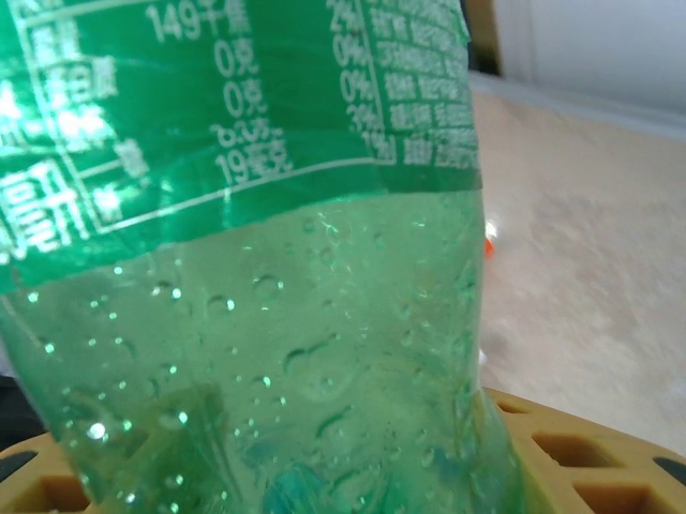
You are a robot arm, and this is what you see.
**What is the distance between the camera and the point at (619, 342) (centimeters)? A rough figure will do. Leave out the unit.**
36

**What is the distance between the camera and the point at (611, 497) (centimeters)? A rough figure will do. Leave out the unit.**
6

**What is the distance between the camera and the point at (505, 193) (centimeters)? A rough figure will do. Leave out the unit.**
51

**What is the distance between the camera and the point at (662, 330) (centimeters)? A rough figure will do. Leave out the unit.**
35

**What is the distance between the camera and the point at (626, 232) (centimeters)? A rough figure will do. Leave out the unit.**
42

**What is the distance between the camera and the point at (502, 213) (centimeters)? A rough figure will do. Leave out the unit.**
49

